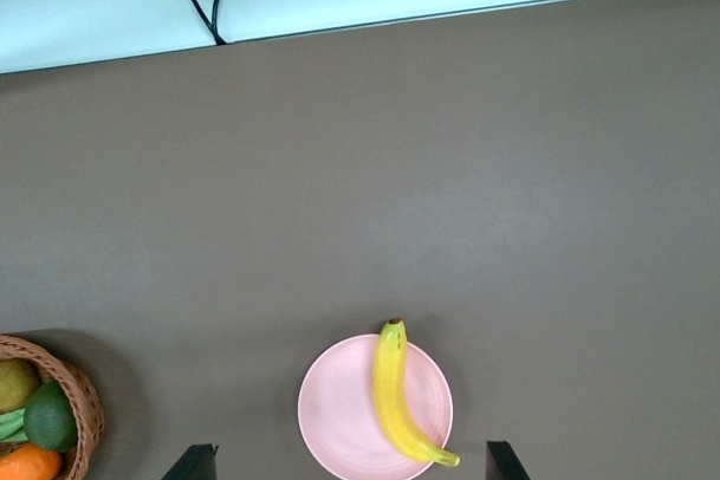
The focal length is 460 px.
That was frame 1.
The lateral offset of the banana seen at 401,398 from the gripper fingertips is four centimetres right.
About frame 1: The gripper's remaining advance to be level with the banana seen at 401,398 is forty centimetres.
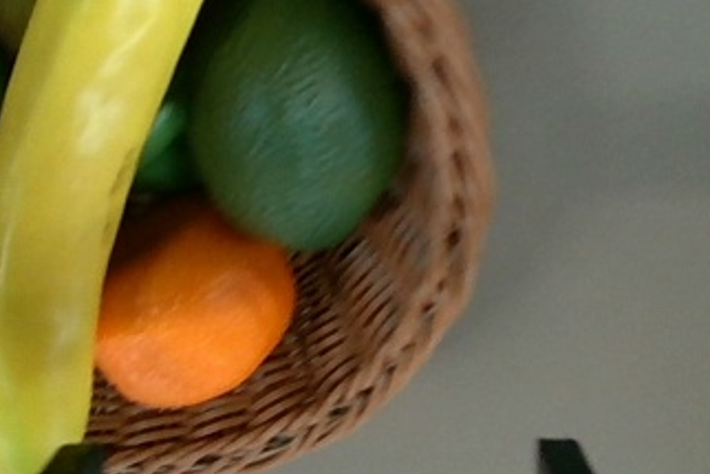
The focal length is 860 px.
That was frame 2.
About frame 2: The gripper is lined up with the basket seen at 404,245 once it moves two centimetres right and two centimetres up.
